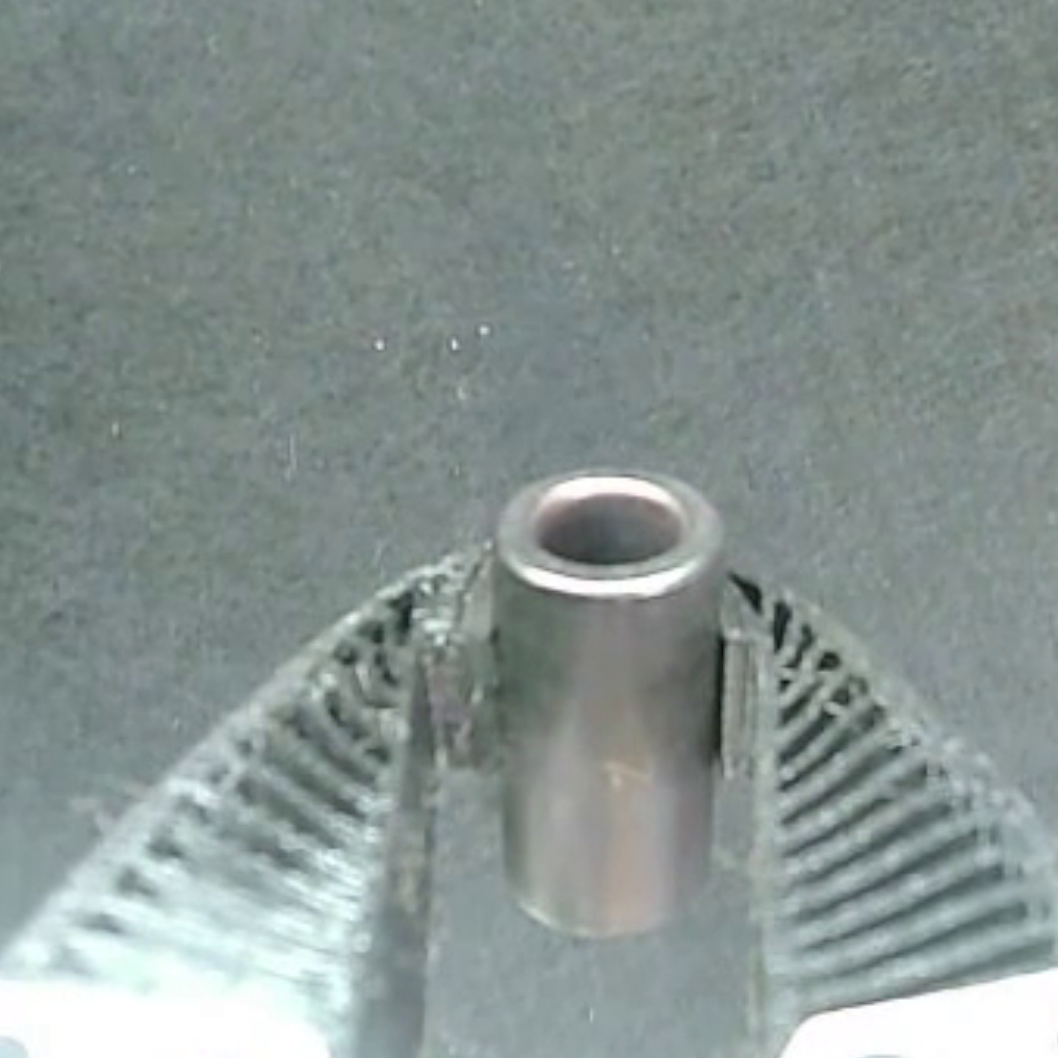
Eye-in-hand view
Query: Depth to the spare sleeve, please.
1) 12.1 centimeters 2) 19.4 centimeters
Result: 1)
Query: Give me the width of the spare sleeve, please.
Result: 2.0 centimeters.
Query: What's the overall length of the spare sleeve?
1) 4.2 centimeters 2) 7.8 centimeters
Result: 1)
